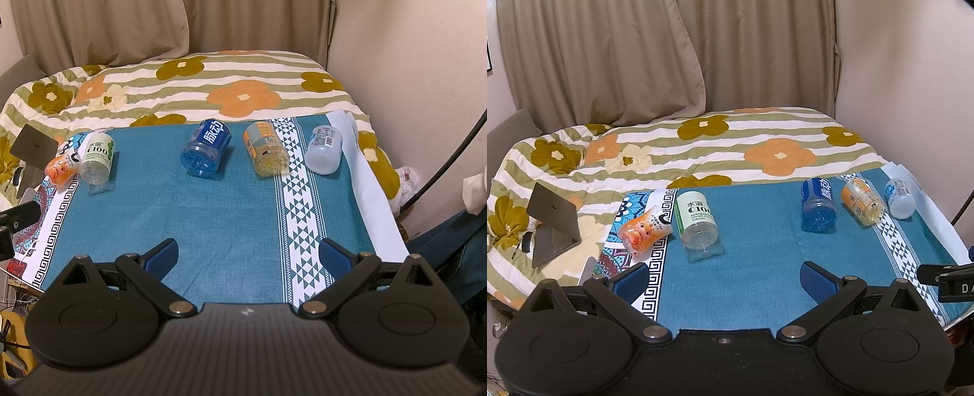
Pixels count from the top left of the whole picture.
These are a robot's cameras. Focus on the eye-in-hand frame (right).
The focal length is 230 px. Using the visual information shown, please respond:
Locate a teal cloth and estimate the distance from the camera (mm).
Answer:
[745,270], 354 mm

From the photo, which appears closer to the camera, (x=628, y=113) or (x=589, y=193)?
(x=589, y=193)

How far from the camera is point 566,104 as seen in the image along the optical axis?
1215 millimetres

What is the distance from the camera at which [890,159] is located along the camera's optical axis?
39.39 inches

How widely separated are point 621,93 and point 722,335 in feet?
5.335

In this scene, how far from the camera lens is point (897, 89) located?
32.56 inches

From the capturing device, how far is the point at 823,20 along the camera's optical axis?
1.104 m

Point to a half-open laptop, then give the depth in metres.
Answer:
[553, 222], 0.595 metres

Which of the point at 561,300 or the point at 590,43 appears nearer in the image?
the point at 561,300

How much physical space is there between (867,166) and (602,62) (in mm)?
1568

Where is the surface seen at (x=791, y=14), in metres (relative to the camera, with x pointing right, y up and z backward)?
(0.386, 1.161, -1.103)

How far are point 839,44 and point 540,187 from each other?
176.3 centimetres

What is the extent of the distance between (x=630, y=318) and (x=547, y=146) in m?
1.379

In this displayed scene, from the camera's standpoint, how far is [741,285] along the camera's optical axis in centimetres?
33.3

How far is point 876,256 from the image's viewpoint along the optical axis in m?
0.345

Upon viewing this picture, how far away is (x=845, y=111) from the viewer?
132.6 cm

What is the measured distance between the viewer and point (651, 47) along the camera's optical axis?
43.52 inches

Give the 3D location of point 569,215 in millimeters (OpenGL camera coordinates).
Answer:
(-597, -57, -722)

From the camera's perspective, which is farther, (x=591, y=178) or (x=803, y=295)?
(x=591, y=178)

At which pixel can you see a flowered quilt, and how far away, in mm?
(698, 143), 1060 mm
